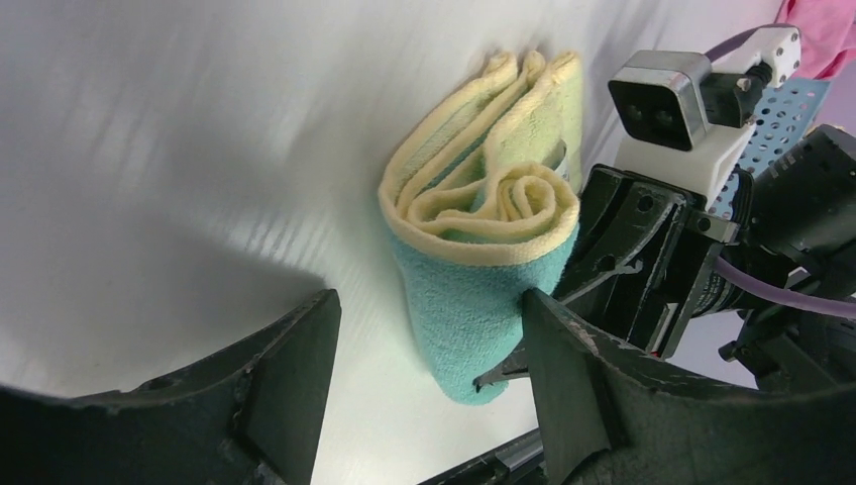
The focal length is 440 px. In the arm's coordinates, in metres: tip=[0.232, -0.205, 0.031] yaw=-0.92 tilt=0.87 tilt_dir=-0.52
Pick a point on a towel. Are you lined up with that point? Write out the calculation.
Towel: pixel (479, 202)
Spot straight below the gripper: (429, 298)
Offset right in the picture ≈ 0.023 m
Offset up in the picture ≈ 0.028 m
Picture right, in the arm's axes = (cos(yaw), sin(yaw)) = (cos(-0.92), sin(-0.92)) = (0.606, -0.796)
Picture up, in the arm's axes = (-sin(yaw), cos(yaw)) = (0.796, 0.606)
Move = offset right × picture right + offset up × picture up = 0.023 × (0.606, -0.796) + 0.028 × (0.796, 0.606) = (0.036, -0.001) m
Target = tip + move = (0.232, -0.205) + (0.036, -0.001) = (0.268, -0.206) m
Length of the move = √(0.036² + (-0.001)²) = 0.036 m
Lined up (within 0.02 m)? 0.036 ≥ 0.02, so no
